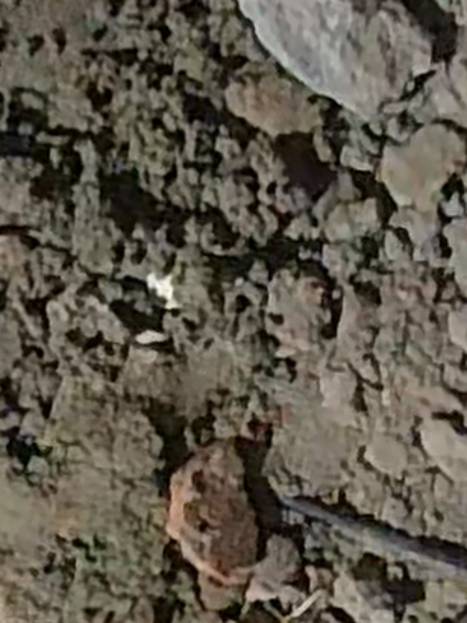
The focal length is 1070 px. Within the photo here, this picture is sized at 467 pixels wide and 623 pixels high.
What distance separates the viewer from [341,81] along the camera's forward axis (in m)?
0.432

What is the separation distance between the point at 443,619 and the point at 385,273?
0.151 metres

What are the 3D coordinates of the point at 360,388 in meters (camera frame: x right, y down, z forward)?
(0.054, 0.033, 0.456)

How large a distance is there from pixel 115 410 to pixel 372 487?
0.374 feet

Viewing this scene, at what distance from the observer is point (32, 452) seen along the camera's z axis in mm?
441

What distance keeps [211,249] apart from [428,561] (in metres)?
0.162

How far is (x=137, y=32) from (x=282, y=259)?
0.108 meters

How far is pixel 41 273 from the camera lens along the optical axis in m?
0.444

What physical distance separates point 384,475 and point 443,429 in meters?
0.032

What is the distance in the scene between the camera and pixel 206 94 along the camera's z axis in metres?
0.442

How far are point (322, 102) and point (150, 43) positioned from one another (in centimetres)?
7.3

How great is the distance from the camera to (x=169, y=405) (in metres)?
0.444

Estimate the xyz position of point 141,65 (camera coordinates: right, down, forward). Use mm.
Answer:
(-36, -99, 442)

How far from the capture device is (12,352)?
0.443 meters

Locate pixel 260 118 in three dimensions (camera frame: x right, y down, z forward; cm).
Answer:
(1.1, -7.9, 44.5)

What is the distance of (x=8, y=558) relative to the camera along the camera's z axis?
0.442 m

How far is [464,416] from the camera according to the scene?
453 mm

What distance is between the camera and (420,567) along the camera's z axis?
452mm
